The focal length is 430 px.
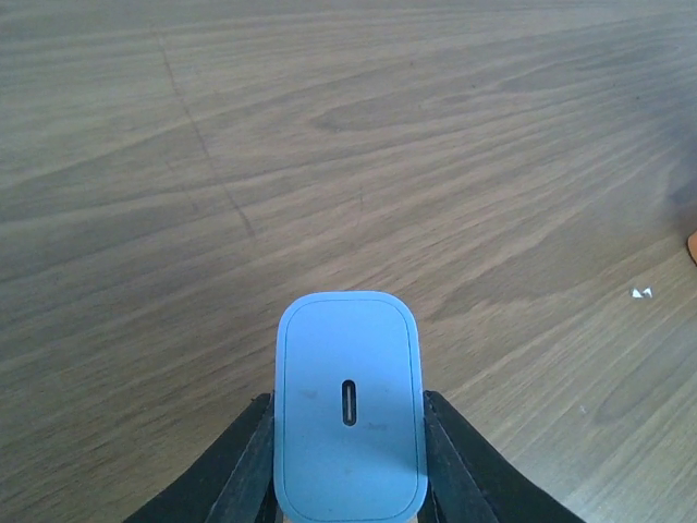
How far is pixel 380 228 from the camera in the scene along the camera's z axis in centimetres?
17.1

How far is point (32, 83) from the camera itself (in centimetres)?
13.9

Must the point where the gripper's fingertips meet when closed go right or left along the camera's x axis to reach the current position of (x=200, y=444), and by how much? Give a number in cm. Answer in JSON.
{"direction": "left", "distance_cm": 4.3}

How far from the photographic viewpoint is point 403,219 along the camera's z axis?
17.7 cm

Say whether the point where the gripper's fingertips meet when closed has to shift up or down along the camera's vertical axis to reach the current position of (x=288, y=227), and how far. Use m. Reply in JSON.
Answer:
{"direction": "up", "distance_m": 0.048}

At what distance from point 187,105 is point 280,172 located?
0.042 m

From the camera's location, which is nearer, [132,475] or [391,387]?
[391,387]

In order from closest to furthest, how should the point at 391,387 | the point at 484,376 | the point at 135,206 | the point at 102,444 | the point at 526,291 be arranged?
the point at 391,387 → the point at 102,444 → the point at 135,206 → the point at 484,376 → the point at 526,291

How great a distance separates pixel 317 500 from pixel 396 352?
3.1 centimetres

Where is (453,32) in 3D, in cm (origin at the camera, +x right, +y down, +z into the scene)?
(5.8, -12.7, 23.0)

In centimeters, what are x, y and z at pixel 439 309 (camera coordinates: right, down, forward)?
(3.7, 1.7, 17.0)

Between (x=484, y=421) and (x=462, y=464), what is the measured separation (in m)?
0.106

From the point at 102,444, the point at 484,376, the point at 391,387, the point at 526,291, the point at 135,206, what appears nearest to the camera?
the point at 391,387

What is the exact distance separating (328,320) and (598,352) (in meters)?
0.162

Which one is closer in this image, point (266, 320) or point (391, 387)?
point (391, 387)

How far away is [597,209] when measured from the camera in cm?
22.6

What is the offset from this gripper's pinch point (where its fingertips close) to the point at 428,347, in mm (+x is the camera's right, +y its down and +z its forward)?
(30, -3, 67)

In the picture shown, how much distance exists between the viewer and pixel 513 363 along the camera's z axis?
174mm

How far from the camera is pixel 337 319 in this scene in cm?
8.8

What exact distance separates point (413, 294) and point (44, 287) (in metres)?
0.122

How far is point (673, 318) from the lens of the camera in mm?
221

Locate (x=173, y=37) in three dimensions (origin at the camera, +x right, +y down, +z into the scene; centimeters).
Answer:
(-6.7, -8.9, 16.5)

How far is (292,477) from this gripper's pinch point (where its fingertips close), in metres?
0.020

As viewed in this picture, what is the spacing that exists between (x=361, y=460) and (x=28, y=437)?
0.299 feet

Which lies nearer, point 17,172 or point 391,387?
point 391,387

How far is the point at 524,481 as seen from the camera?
0.199 feet

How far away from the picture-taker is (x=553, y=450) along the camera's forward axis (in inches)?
6.63
